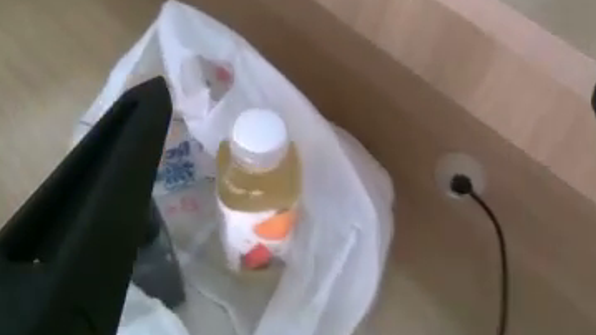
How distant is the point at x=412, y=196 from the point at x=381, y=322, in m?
Around 0.13 metres

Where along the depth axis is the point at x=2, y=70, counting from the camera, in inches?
Around 23 inches

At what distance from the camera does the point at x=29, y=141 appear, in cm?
Around 54 centimetres

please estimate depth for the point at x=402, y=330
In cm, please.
Around 47 centimetres

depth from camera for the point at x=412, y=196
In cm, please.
Around 54 centimetres

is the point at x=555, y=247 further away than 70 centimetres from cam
No

